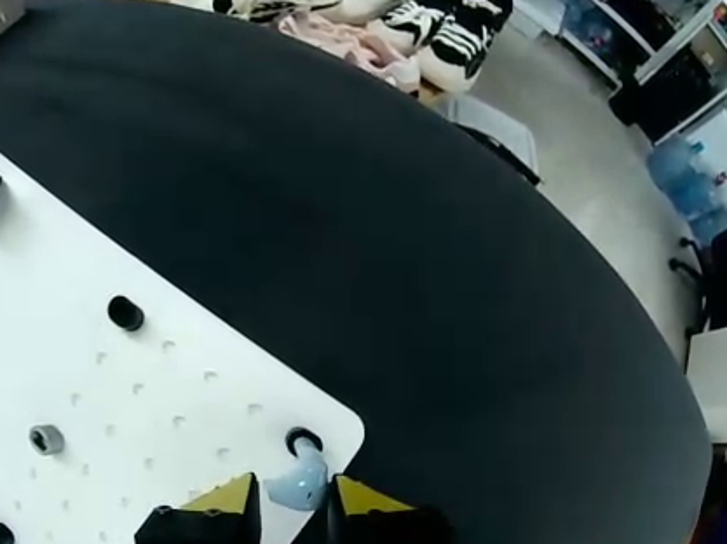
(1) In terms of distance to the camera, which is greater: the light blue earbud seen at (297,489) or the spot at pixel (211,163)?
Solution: The spot at pixel (211,163).
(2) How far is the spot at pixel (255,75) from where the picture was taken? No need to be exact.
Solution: 18 cm.
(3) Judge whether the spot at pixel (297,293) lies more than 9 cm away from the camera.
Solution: Yes.
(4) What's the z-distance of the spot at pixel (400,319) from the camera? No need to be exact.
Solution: 15 cm.
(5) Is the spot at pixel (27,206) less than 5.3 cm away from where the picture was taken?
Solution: No.
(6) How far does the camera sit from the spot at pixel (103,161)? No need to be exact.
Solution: 14 cm.
